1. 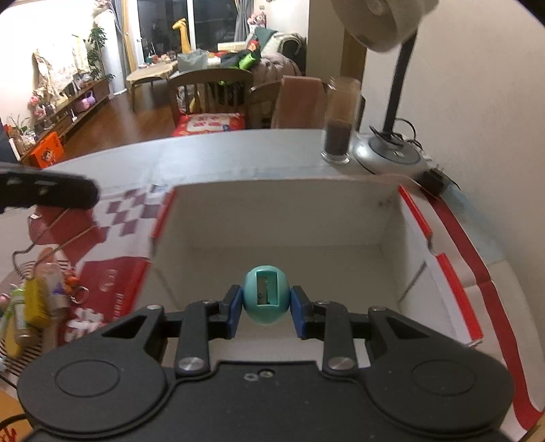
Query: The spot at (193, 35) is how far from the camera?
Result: 3371 mm
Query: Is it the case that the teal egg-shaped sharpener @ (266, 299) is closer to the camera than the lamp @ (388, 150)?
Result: yes
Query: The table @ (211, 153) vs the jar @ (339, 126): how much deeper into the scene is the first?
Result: 78 mm
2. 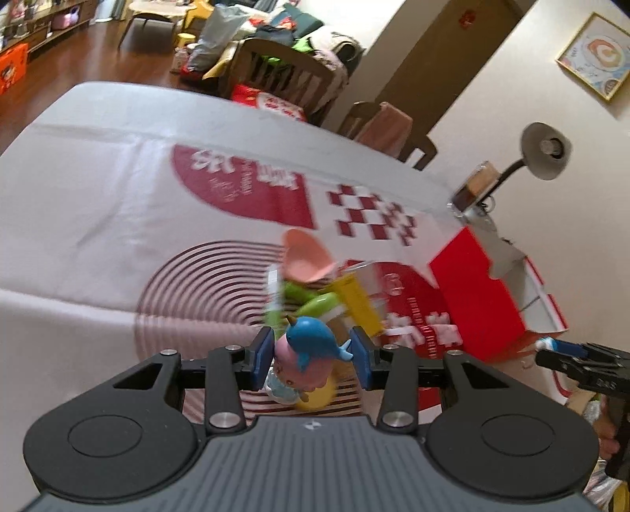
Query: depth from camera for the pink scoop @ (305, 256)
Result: 357 mm
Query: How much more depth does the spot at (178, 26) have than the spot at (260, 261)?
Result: 1887 mm
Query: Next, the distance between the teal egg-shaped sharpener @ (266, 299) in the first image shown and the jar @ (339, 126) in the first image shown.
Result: 417 mm
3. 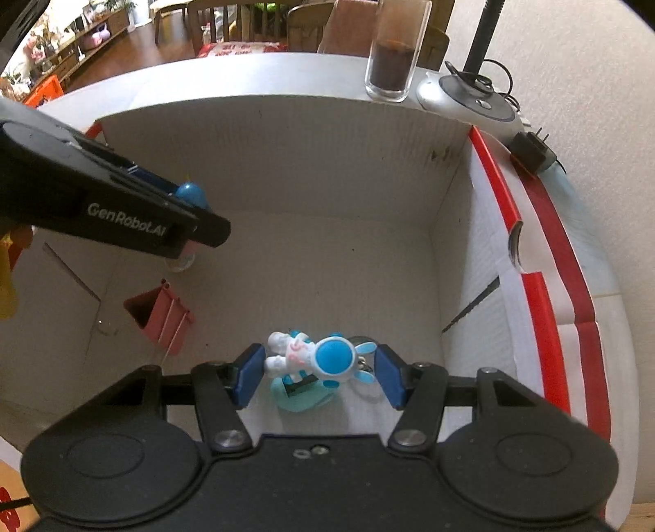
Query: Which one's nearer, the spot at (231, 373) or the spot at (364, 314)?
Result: the spot at (231, 373)
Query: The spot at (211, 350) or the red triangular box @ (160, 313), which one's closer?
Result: the red triangular box @ (160, 313)
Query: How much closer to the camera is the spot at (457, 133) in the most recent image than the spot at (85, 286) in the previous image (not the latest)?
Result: 35 mm
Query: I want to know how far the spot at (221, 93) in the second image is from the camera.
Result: 1169 mm
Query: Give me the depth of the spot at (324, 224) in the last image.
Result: 248 mm
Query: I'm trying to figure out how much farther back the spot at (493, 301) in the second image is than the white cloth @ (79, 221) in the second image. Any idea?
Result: 135 mm
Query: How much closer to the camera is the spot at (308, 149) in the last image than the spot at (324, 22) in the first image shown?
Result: 1187 mm
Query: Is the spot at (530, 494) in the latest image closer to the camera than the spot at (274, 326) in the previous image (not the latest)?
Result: yes
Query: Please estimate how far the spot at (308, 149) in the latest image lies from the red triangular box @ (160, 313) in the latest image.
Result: 145 mm
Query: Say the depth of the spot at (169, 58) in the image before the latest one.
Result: 2155 mm
